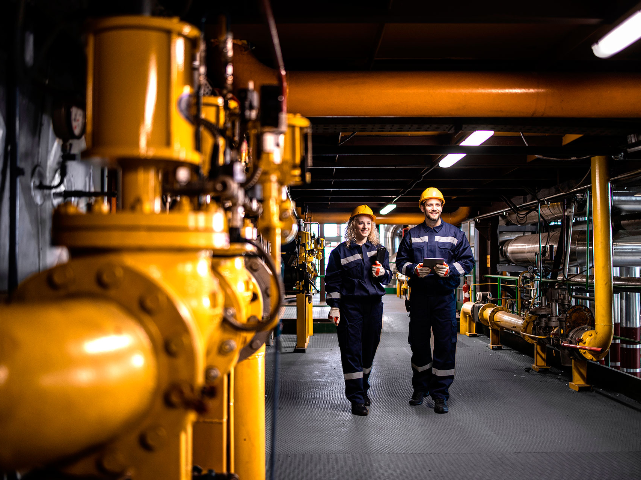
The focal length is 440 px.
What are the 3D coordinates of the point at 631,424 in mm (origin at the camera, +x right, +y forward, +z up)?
(2232, 3207, -1326)

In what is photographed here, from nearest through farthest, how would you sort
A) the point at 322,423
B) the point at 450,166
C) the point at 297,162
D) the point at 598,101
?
1. the point at 297,162
2. the point at 598,101
3. the point at 322,423
4. the point at 450,166

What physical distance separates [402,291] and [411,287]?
896 cm

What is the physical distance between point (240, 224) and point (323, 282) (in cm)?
1028

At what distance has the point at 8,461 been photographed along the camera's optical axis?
577mm

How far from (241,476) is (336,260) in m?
2.16

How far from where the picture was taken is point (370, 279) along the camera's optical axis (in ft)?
11.6

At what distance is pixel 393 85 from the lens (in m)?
2.42

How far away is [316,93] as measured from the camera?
2.42 metres

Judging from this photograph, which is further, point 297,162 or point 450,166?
point 450,166

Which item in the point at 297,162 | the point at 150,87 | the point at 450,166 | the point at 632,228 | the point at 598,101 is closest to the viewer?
the point at 150,87

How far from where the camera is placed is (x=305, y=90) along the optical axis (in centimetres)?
242

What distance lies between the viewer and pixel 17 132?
3.82 ft

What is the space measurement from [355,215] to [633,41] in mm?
2140

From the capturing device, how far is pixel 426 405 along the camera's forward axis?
3.56 m

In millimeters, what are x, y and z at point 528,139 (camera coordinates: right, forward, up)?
(2122, 4532, 1030)

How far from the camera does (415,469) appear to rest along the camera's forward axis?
2.46m

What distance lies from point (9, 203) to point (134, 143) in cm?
62

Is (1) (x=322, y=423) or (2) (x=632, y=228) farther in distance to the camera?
(2) (x=632, y=228)

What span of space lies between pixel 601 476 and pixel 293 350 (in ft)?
12.9

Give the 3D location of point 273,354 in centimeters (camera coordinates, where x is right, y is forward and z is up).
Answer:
(-59, 553, -144)

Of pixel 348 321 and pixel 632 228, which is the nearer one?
pixel 348 321

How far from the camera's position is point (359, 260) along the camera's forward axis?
3.56 m
